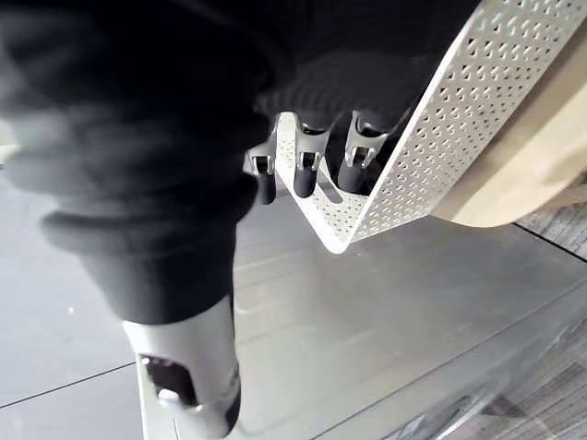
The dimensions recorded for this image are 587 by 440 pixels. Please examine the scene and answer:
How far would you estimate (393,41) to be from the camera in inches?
2.55

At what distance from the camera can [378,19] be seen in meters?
0.058

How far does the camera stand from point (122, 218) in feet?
0.157

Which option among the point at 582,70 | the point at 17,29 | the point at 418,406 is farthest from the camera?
the point at 418,406

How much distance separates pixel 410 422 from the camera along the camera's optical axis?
0.306 m

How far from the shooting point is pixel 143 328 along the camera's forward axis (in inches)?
2.31

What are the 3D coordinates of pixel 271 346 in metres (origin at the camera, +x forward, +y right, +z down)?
(0.365, -0.029, 0.169)

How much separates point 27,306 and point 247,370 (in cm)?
58.1

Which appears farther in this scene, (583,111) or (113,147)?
(583,111)

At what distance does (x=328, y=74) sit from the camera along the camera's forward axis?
69mm

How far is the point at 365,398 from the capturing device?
0.321 metres

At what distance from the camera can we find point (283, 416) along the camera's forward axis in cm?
29.8

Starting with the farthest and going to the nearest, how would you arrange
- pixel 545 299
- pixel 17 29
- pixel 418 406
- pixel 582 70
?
pixel 545 299 → pixel 418 406 → pixel 582 70 → pixel 17 29

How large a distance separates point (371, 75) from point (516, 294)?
572mm

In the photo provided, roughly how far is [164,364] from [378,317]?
1.328 feet

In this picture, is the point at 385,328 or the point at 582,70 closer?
the point at 582,70

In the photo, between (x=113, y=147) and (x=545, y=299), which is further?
(x=545, y=299)

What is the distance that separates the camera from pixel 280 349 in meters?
0.364

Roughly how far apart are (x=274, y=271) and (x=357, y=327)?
0.165 meters

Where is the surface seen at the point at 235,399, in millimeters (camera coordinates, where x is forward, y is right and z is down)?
(83, -18, 55)

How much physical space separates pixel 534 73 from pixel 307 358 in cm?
36.4

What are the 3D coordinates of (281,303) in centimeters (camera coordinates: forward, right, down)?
(42.6, -1.9, 13.1)
